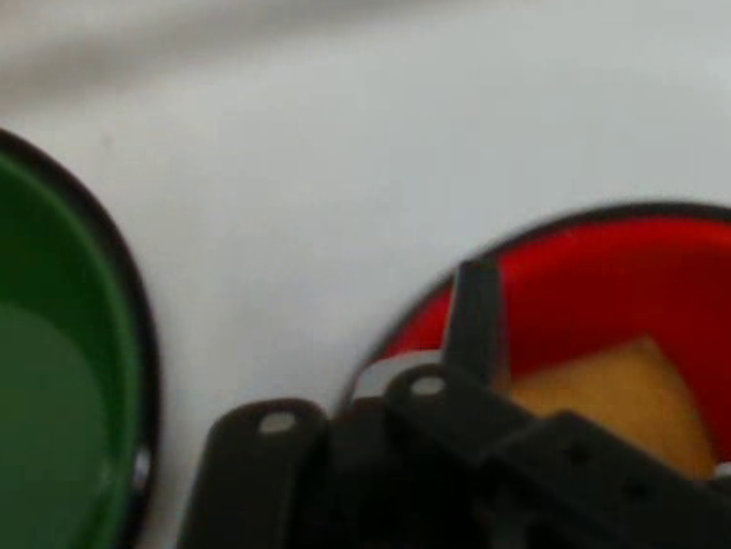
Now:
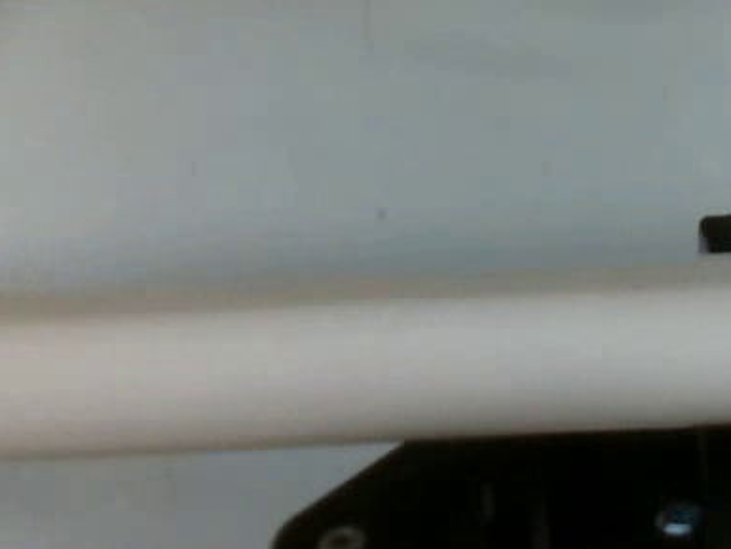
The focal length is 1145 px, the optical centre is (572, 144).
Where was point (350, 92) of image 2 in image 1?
out of view
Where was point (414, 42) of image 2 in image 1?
out of view
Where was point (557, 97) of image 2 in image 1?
out of view
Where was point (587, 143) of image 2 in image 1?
out of view
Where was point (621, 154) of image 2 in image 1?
out of view
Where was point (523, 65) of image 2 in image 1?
out of view
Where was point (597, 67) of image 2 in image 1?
out of view
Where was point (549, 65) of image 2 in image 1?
out of view
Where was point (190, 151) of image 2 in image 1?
out of view
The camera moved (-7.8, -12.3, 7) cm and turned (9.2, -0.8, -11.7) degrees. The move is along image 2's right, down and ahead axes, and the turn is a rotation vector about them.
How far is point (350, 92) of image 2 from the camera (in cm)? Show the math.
Match in image 1: out of view, so can't triangulate
Depth ~ 36.6 cm
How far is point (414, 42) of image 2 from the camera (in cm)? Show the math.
Match in image 1: out of view, so can't triangulate
Depth ~ 37.4 cm
